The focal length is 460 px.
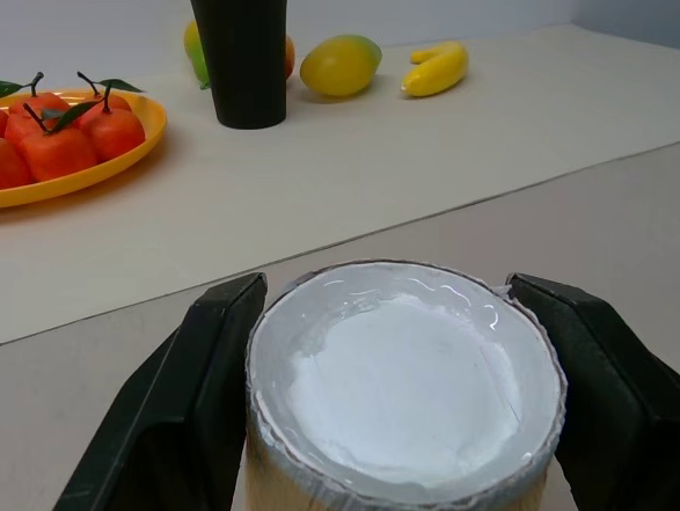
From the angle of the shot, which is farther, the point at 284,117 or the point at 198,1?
the point at 284,117

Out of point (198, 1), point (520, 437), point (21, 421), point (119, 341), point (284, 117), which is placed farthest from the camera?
point (284, 117)

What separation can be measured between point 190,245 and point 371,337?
0.19 m

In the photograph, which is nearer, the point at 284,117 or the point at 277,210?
the point at 277,210

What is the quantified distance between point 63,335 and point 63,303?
0.02 metres

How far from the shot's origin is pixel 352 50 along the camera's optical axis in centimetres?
44.1

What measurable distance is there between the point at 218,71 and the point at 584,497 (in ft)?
1.22

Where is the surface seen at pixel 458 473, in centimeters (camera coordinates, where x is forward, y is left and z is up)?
(6.1, -1.6, -2.9)

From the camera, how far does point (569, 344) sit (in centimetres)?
7.5

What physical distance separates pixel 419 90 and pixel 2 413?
413mm

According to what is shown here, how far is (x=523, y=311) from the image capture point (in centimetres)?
7.7

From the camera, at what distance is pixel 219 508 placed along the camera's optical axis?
0.07m

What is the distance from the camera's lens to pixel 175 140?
37.0cm

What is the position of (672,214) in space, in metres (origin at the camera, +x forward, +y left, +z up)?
(0.270, -0.201, 0.025)

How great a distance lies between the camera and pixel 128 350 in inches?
7.37

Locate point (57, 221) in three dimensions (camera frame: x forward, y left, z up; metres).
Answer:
(0.268, 0.166, 0.020)

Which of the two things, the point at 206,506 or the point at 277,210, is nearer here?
the point at 206,506

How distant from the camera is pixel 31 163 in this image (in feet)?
0.91

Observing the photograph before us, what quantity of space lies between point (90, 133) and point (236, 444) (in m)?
0.29

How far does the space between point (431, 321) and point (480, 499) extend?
0.103 feet

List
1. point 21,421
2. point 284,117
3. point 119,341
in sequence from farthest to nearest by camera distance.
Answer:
1. point 284,117
2. point 119,341
3. point 21,421

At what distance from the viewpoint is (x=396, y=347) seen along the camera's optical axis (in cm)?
7.8

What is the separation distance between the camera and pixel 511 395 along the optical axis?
0.07m
